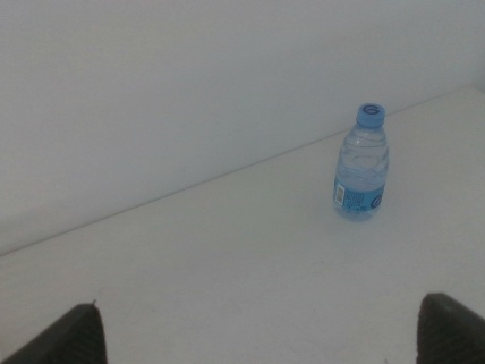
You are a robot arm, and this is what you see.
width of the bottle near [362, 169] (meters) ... 0.062
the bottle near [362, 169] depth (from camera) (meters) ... 0.634
